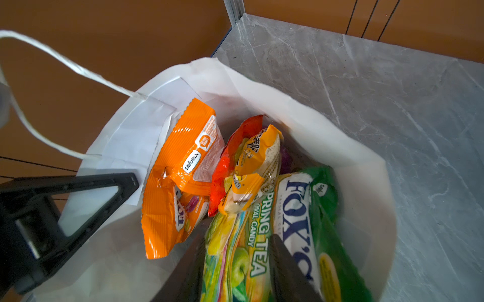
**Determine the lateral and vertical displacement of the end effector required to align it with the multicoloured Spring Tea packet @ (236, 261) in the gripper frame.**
left by 0.1cm; down by 3.8cm

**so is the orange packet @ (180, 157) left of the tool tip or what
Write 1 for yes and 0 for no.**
1

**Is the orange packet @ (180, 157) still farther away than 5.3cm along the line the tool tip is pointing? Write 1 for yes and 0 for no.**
1

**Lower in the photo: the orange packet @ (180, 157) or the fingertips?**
the fingertips

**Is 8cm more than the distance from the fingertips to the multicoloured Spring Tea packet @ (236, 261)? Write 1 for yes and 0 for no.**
1

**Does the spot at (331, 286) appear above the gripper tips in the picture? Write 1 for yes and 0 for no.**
0

